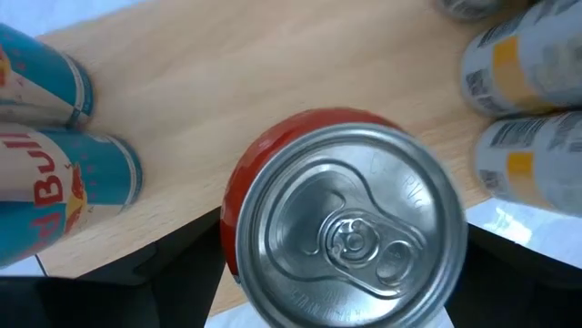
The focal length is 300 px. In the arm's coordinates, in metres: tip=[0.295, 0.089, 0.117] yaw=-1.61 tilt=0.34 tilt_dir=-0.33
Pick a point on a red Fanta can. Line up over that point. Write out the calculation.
Red Fanta can: at (344, 214)
Going straight down, the gripper lands at: (320, 218)
Error right in the image: about -0.001 m
Error up in the image: about 0.008 m
Image right, in the arm's axes = (cos(yaw), sin(yaw)) = (cos(-1.61), sin(-1.61)) = (-0.039, -0.999)
Image up, in the arm's axes = (-sin(yaw), cos(yaw)) = (0.999, -0.039)
Move = error right * image right + error up * image up = -0.001 * (-0.039, -0.999) + 0.008 * (0.999, -0.039) = (0.008, 0.001) m
New position = tip + move = (0.295, 0.089) + (0.008, 0.001) = (0.303, 0.090) m
Length of the move = sqrt(0.008^2 + 0.001^2) = 0.008 m
Lined up before the move (within 0.02 m)? 0.008 < 0.02, so yes
